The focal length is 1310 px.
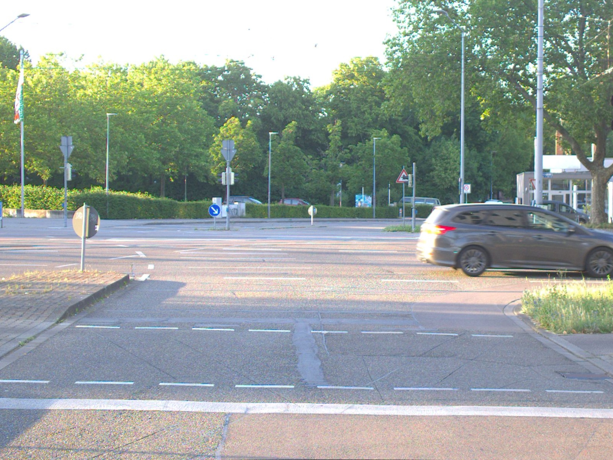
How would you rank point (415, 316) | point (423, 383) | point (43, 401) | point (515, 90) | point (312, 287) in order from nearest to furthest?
1. point (43, 401)
2. point (423, 383)
3. point (415, 316)
4. point (312, 287)
5. point (515, 90)

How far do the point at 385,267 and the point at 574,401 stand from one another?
17598 millimetres

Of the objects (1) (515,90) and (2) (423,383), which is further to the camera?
(1) (515,90)

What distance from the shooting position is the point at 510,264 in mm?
26604

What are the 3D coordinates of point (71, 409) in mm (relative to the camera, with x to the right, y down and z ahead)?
(-1777, 1346, 9929)

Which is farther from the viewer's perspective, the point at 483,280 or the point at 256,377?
the point at 483,280

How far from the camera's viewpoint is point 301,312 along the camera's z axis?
1833cm

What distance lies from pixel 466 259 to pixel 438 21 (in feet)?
138

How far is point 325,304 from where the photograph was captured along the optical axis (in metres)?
19.9

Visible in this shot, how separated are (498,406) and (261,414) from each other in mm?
2011

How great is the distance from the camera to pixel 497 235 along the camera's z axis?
26.5m

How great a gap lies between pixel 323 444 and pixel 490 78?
192 ft

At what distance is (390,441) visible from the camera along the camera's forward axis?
8.86 m

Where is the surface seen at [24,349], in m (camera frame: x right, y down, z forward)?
(-2.91, 1.23, 13.61)

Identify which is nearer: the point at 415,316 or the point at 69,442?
the point at 69,442

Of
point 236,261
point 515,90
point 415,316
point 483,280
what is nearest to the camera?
point 415,316

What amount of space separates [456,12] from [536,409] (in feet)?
170

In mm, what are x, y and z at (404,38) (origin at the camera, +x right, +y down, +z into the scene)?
(5216, -10091, 69607)

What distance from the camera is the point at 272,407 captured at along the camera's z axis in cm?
1032

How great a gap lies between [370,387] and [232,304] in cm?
798

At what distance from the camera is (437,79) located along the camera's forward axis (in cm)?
6801

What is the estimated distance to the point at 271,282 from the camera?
24221mm

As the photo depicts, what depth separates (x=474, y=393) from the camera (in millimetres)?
11416
